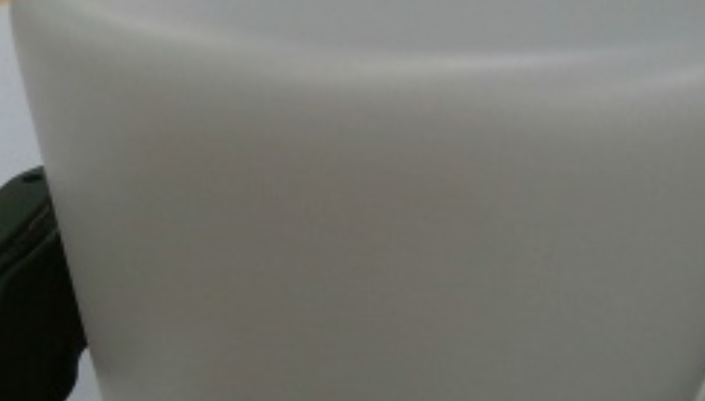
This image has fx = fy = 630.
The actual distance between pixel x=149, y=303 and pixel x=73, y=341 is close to 3.0 centimetres.
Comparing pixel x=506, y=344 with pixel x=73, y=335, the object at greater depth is pixel x=73, y=335.
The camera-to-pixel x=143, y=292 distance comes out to 6.0 centimetres.
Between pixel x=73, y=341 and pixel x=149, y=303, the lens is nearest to pixel x=149, y=303.
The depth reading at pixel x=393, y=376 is 5.7 centimetres.
